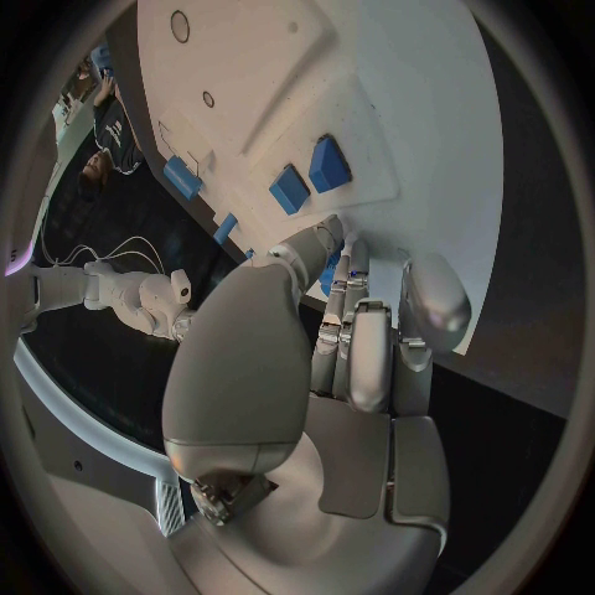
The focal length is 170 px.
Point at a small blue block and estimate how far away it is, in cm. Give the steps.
Pixel: (290, 191)
Endpoints: (279, 175), (300, 205)
Apparent size = √((300 − 279)² + (205 − 175)²) = 37 px
Physical size ≈ 2.2 cm
Distance from the camera = focal length × physical size / apparent size = 170 × 2.2 / 37 = 10.1 cm
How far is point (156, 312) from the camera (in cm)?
29.7
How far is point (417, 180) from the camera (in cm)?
6.5
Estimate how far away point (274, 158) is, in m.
0.10
